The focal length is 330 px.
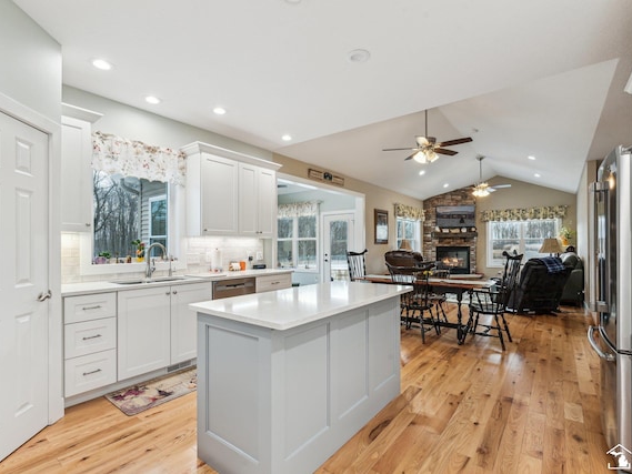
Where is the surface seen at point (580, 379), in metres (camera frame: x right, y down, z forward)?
(2.47, 1.33, 3.13)

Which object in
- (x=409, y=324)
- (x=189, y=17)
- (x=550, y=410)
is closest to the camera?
(x=189, y=17)

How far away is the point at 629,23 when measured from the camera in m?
2.12

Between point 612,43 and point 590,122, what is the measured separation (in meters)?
1.86

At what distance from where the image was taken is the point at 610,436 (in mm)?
1960

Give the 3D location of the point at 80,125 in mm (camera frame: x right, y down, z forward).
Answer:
(-1975, -931, 2802)

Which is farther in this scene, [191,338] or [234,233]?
[234,233]

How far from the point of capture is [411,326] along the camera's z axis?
5041 millimetres

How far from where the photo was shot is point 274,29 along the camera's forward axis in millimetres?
2254

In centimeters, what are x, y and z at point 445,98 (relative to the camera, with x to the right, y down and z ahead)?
(127, -136, 327)

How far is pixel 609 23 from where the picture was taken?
2122 millimetres

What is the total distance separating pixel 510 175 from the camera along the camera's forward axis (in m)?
9.52

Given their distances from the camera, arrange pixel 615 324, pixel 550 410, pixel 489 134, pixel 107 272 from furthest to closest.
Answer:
pixel 489 134 → pixel 107 272 → pixel 550 410 → pixel 615 324

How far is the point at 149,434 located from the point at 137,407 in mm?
445

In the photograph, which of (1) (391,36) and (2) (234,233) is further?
(2) (234,233)

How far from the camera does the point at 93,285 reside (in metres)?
2.85

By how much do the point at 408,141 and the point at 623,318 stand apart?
5111mm

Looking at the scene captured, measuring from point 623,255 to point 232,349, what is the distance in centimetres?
204

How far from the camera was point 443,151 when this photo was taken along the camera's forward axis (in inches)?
202

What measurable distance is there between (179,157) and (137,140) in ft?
1.56

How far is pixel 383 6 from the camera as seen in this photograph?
6.62 feet

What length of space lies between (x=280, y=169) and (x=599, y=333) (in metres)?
4.26

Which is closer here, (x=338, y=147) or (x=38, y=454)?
(x=38, y=454)
